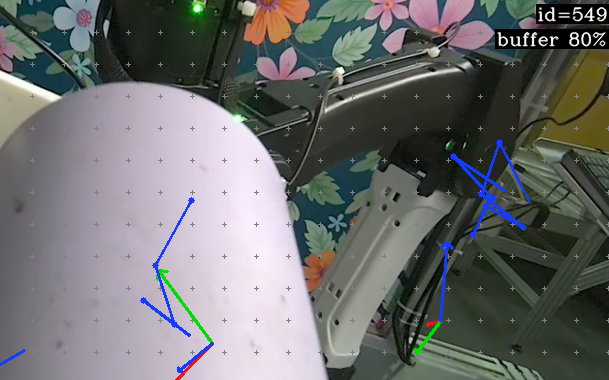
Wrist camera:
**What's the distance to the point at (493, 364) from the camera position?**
approximately 101 centimetres

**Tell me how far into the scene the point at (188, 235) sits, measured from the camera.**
approximately 8 centimetres

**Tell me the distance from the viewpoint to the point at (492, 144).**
approximately 48 centimetres

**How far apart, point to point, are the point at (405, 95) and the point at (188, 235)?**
approximately 34 centimetres

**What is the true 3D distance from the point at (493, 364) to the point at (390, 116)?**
approximately 75 centimetres

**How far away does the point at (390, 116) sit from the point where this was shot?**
approximately 40 centimetres

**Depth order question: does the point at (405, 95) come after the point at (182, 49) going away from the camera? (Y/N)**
Y

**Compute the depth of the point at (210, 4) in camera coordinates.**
approximately 25 centimetres

